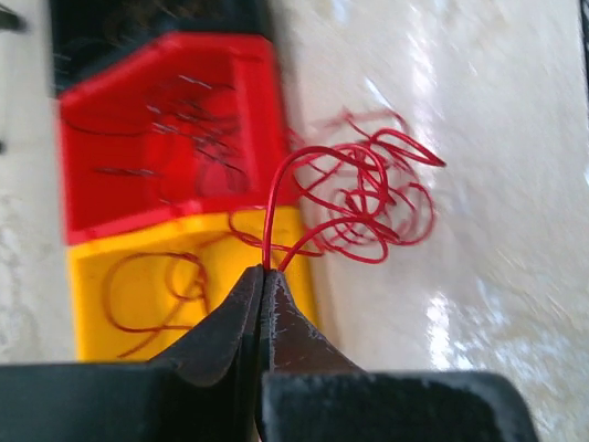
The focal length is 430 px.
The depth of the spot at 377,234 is 11.4 in.
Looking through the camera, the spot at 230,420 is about 2.1 in away.
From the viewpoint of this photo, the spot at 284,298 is 4.5 in away.
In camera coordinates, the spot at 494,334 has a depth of 10.0 in.
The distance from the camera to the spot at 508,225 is 9.9 in.
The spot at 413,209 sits 11.0 in from the camera.
